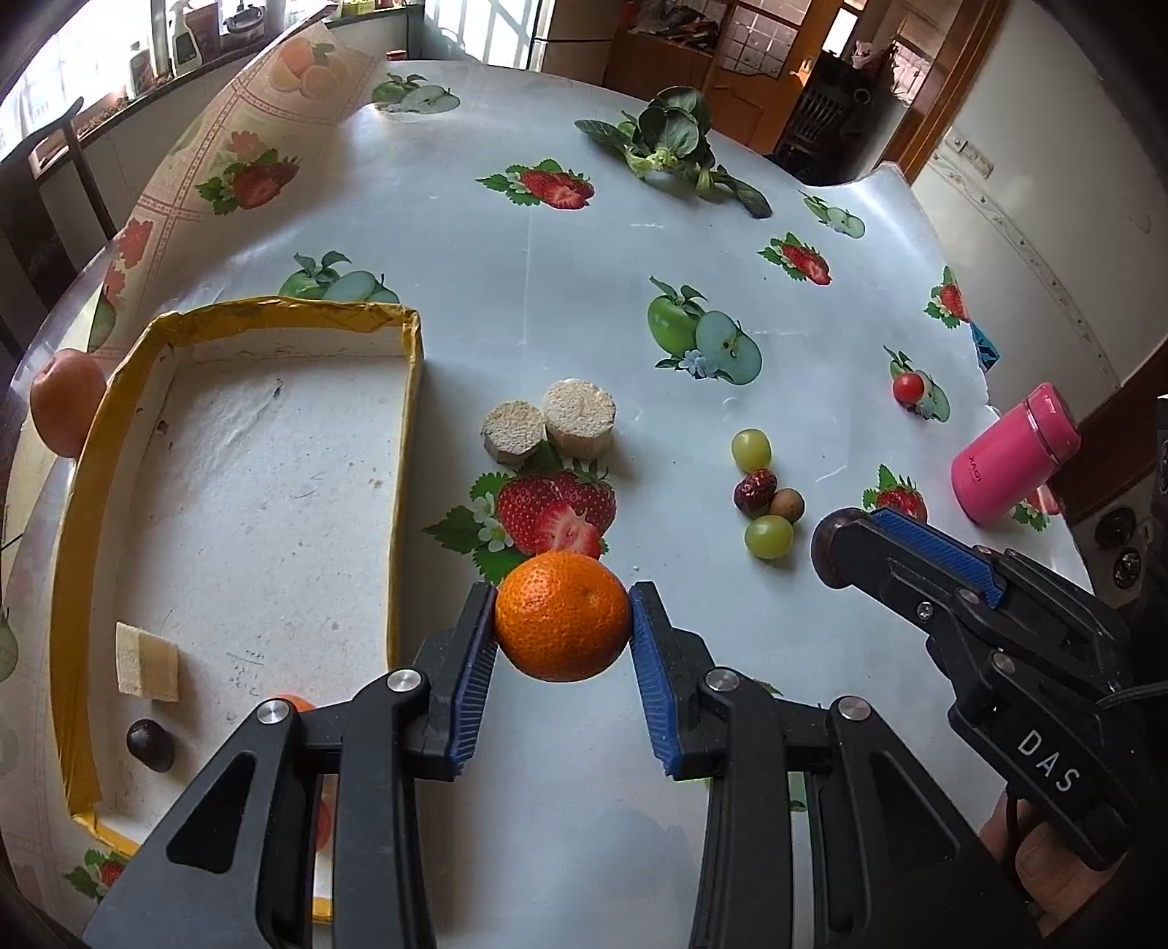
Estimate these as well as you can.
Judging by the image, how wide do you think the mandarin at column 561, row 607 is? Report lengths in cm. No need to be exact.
approx. 3 cm

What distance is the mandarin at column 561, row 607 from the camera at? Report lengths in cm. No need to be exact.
approx. 10 cm

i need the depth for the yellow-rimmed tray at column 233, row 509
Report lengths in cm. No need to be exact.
approx. 19 cm

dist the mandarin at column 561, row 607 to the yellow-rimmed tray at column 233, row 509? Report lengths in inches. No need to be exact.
approx. 8 in

